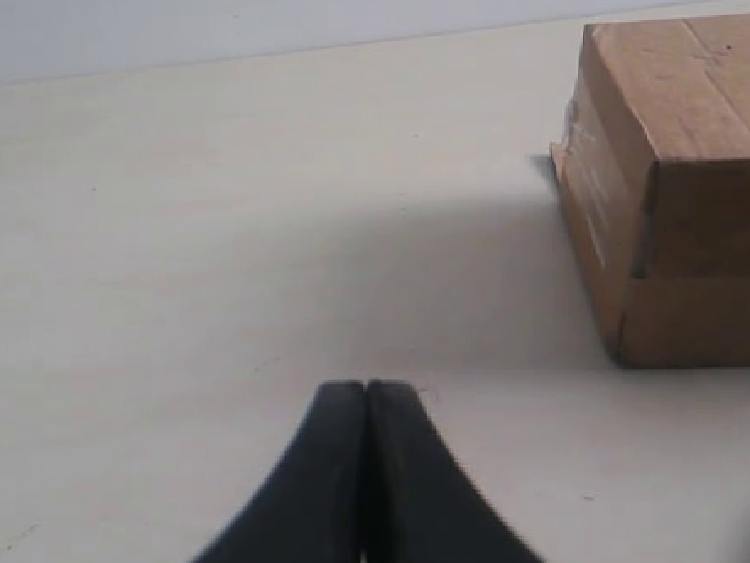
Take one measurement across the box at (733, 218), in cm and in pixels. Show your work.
True size ≈ 16.4 cm
Endpoints: (727, 16), (739, 364)
Apparent size = √((739 − 727)² + (364 − 16)²) = 348 px
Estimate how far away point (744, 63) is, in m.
0.360
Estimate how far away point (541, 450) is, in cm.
33.3
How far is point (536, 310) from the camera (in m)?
0.402
